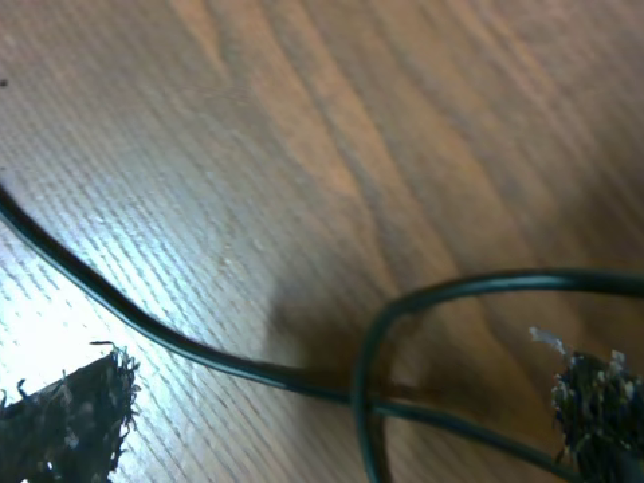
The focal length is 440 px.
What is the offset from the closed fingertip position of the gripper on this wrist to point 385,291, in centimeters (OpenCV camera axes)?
(1.9, -1.8, 4.9)

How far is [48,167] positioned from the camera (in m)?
0.15

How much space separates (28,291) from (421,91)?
14.9 centimetres

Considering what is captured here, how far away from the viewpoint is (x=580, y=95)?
14.6 cm

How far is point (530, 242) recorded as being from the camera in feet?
0.47

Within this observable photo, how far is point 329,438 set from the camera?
0.14 meters

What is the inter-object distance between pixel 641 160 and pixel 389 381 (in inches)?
4.47

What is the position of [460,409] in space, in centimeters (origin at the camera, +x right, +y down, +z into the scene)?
(4.6, 5.5, 14.1)

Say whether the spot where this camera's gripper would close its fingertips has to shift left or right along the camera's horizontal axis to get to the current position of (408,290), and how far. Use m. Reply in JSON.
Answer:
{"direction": "right", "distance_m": 0.027}

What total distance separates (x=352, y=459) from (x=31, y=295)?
0.12m

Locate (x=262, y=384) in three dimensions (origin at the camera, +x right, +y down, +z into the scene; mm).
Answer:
(-19, 47, 144)

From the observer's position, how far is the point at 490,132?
14.6cm

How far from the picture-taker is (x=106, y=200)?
5.87 inches

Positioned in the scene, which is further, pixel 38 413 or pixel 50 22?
pixel 50 22

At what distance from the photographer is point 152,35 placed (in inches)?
5.98

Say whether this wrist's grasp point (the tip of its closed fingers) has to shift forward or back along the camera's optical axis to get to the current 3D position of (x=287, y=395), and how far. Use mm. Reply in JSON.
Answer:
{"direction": "forward", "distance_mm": 48}

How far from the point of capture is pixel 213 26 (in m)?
0.15

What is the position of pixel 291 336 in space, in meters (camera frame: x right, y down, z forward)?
(-0.010, 0.031, 0.144)

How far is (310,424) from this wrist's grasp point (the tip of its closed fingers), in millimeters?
54

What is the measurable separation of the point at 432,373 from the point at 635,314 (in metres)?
0.07

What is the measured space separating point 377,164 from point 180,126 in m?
0.07

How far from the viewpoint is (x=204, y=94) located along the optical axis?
15.0 cm

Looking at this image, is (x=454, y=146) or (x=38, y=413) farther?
(x=454, y=146)

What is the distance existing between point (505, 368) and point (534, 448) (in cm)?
2.8
